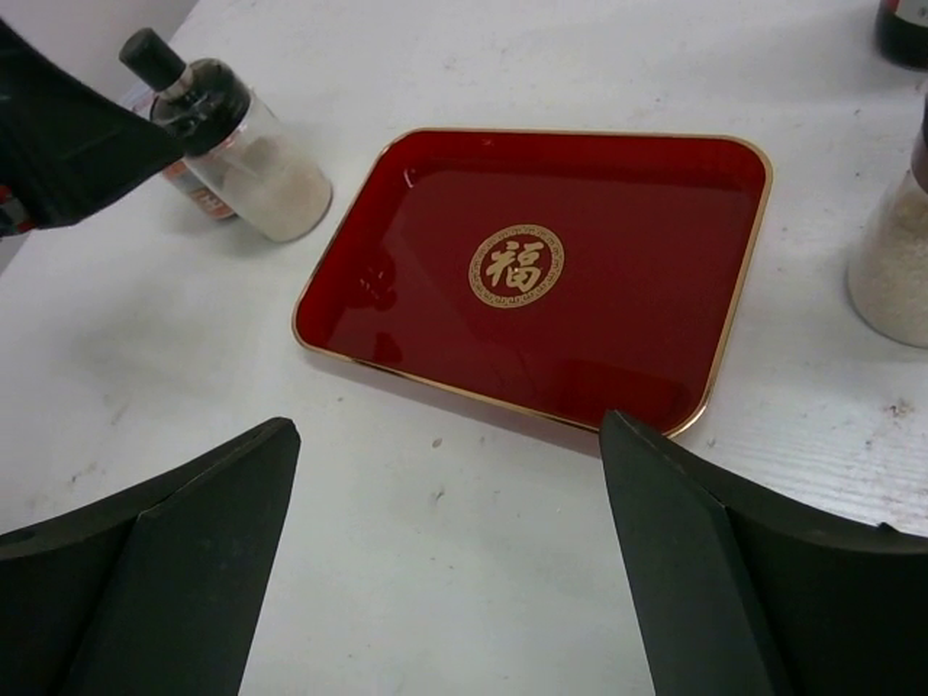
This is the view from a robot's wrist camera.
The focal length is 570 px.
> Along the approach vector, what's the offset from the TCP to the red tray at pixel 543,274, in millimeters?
152 millimeters
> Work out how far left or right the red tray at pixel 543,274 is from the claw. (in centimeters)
4.8 centimeters to the right
